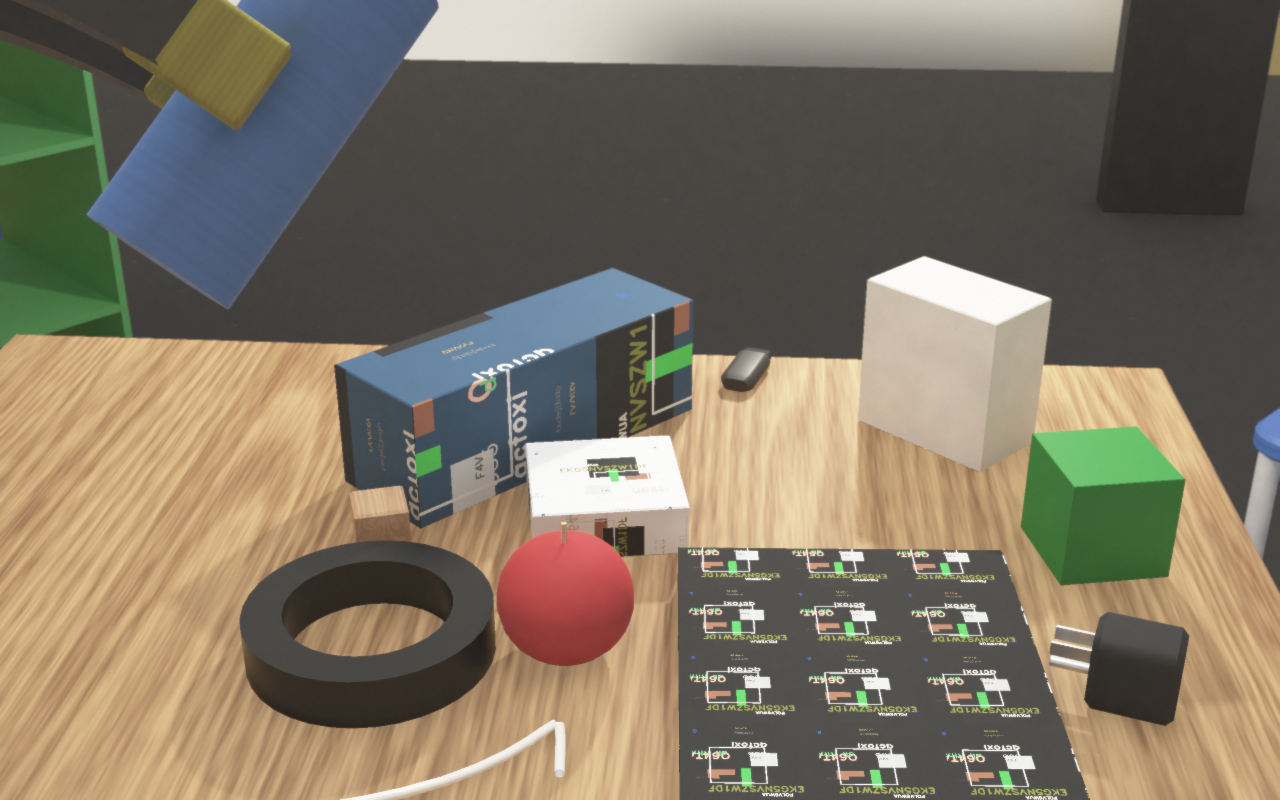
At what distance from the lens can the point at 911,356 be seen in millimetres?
876

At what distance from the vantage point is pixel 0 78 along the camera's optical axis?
1.871 meters

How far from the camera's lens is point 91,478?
2.822 ft

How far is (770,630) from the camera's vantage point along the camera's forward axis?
0.704m

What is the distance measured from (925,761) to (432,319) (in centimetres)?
277.1

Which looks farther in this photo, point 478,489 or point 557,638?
point 478,489

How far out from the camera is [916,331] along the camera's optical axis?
86.8 cm

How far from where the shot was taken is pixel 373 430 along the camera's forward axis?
2.676ft

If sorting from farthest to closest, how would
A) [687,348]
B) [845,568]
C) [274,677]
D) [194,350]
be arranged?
[194,350] → [687,348] → [845,568] → [274,677]

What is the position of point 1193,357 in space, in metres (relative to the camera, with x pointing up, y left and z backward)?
(0.085, -1.106, -3.153)

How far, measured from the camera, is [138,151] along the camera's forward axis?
0.310 metres

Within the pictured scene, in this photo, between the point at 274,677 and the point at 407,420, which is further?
the point at 407,420

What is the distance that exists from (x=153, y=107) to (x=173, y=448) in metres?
4.142

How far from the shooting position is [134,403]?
94.2 cm

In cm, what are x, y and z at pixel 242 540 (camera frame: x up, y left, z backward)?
(-7.1, 20.2, -80.3)

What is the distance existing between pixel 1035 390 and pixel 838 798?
1.141 feet

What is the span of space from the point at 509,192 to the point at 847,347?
4.000ft
